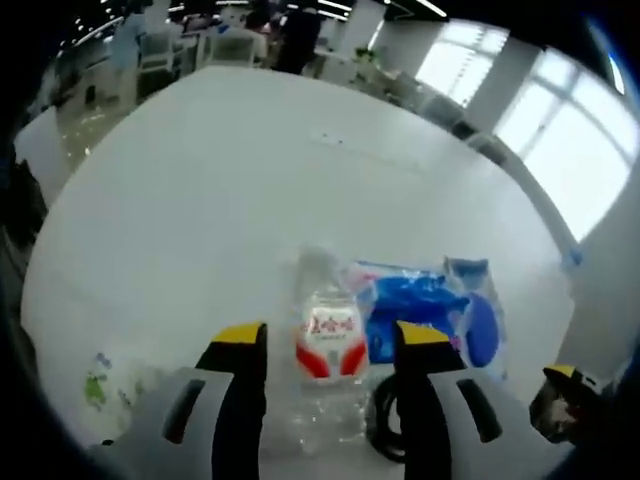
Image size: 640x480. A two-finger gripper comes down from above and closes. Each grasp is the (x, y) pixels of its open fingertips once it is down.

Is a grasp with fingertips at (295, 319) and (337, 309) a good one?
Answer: No

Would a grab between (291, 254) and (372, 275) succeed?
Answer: No

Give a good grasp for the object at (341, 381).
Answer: [[271, 314], [370, 337]]

